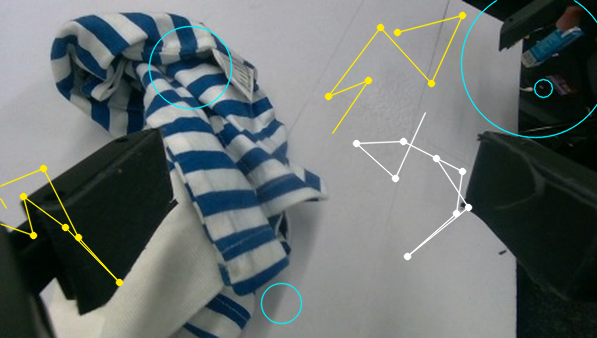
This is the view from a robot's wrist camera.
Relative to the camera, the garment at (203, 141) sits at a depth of 133 millimeters.
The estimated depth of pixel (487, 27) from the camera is 376 millimeters.
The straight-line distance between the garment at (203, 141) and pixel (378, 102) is 183 millimeters.
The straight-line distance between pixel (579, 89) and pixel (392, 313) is 948 millimeters.
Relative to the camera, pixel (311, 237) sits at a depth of 198 millimeters.
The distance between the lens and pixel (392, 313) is 190 millimeters.
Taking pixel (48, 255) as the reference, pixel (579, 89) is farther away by 734 millimeters.
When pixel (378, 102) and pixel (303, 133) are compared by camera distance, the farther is pixel (378, 102).
